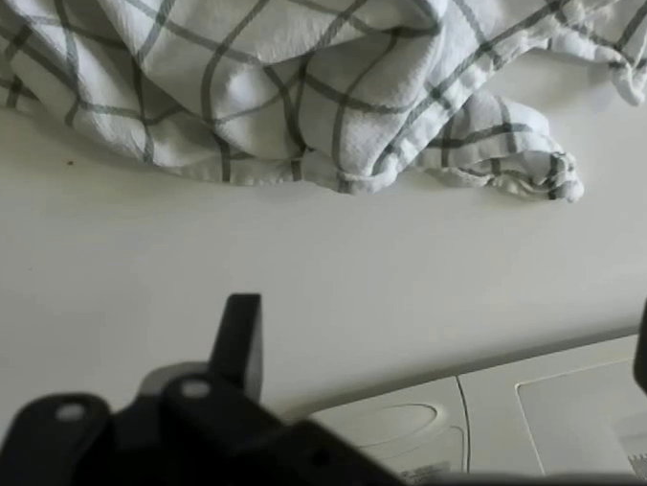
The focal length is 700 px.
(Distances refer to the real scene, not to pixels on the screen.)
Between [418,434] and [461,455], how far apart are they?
29 millimetres

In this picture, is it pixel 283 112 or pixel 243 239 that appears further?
pixel 243 239

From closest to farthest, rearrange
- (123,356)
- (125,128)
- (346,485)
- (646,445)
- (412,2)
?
(346,485)
(412,2)
(125,128)
(646,445)
(123,356)

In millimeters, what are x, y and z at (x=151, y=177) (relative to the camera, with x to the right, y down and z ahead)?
(-92, -35, 374)

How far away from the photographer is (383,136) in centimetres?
31.6

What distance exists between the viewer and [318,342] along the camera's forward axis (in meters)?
0.434

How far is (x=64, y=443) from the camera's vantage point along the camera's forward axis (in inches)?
3.88

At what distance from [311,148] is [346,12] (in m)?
0.069

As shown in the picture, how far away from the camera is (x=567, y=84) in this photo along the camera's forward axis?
14.26 inches

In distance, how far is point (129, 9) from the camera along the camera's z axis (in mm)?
300

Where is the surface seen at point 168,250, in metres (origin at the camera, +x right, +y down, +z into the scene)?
(-0.088, 0.004, 0.396)

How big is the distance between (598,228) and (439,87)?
14.0cm

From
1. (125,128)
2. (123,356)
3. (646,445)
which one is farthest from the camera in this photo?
(123,356)

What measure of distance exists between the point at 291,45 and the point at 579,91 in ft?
0.532

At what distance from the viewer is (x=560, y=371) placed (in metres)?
0.416

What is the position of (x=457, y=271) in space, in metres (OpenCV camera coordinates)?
(0.078, 0.017, 0.415)

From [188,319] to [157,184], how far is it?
0.089 m

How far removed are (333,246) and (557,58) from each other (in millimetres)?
153

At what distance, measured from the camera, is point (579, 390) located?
1.315 ft

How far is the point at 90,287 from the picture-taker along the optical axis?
0.405 meters

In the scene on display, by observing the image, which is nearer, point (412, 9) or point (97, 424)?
point (97, 424)

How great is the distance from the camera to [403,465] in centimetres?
38.2
